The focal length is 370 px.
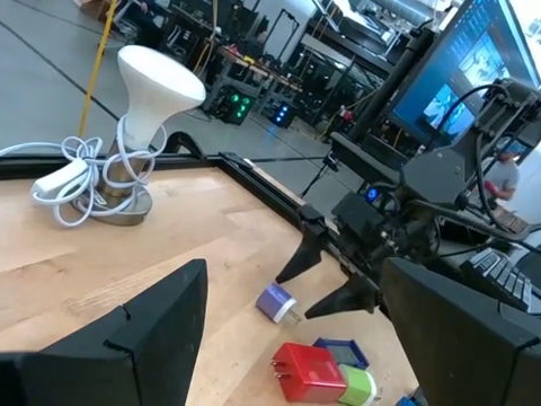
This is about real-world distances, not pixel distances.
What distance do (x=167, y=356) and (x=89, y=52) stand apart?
15.991 ft

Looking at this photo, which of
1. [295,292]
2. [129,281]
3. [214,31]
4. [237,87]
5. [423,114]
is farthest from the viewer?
[237,87]

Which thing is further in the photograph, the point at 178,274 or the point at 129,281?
the point at 129,281

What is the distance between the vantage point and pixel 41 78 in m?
2.786

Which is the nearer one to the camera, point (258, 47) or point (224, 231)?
point (224, 231)

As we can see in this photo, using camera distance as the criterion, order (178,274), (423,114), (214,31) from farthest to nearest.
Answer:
(214,31)
(423,114)
(178,274)

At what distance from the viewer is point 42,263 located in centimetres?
29.3

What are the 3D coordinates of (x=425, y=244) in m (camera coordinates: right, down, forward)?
(0.175, 0.047, 0.418)

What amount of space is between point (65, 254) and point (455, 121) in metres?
1.120

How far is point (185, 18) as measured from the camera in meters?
4.076

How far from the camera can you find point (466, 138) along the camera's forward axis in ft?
1.626

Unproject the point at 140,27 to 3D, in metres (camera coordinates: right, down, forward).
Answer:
(-1.523, -2.047, 4.217)

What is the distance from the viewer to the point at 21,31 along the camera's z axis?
11.296 feet

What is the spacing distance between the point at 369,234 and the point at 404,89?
2.466ft

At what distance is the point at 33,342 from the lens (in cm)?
23.5

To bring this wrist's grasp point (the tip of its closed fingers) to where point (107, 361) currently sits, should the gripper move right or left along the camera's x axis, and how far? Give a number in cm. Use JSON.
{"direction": "left", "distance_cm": 3.0}

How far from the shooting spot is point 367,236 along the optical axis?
0.392 m

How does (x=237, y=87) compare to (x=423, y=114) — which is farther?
(x=237, y=87)

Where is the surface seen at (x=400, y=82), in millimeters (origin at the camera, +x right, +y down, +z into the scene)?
(394, -364, 1119)

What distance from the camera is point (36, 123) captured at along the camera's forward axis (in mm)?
2208

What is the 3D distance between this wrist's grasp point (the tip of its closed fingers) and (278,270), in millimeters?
406

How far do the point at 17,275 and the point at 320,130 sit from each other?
522.2cm

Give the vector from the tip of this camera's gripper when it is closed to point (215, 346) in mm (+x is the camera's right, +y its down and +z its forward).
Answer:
(-56, 109, 215)

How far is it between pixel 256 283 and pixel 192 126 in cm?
346.7

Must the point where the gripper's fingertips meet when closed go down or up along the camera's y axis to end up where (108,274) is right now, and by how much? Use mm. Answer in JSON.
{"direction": "down", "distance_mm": 45}

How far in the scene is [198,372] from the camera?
0.289 metres

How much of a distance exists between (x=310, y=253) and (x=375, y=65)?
511.4cm
